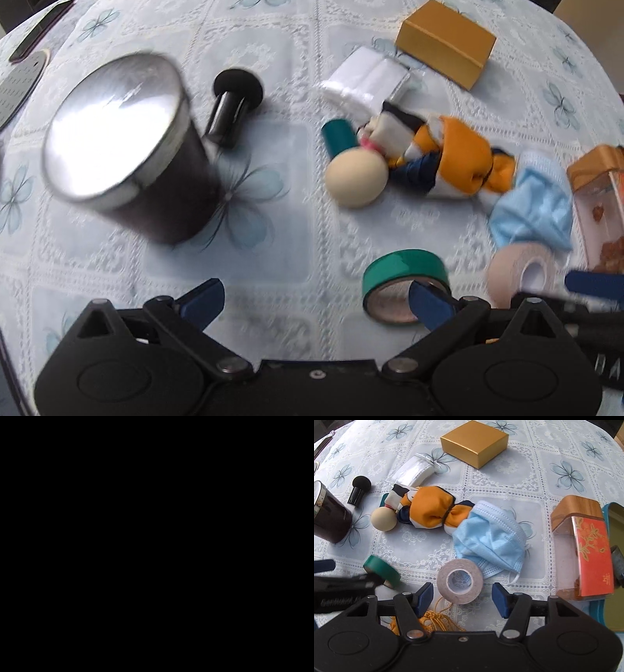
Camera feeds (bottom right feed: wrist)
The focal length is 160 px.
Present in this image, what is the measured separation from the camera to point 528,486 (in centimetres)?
24.3

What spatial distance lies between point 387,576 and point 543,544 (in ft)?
0.662

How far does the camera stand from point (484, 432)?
239 millimetres

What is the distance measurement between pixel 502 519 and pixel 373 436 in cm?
44.6

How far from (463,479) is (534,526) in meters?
0.133

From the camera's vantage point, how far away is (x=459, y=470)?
0.842 ft

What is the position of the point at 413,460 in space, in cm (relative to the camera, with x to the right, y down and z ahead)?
(-9.2, -14.4, 23.7)

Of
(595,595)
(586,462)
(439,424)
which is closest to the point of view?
(595,595)

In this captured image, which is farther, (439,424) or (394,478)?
(439,424)

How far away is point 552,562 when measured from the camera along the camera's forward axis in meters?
0.204

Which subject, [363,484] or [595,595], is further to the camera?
[363,484]

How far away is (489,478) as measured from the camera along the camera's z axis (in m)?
0.249

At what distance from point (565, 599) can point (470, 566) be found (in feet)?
0.388

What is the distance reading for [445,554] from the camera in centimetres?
21.3

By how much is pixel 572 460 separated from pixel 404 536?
362 millimetres

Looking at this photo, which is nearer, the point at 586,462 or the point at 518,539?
the point at 518,539

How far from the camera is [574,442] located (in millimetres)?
290

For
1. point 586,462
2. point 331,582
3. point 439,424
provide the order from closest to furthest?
point 331,582 < point 586,462 < point 439,424

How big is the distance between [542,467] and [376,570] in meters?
0.308

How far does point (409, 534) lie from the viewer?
0.224 m

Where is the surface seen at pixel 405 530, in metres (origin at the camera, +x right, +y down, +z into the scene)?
(-0.093, -0.024, 0.227)

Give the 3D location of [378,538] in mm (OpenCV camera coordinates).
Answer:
(-139, -13, 224)

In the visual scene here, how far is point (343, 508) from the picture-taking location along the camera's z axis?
0.218 m
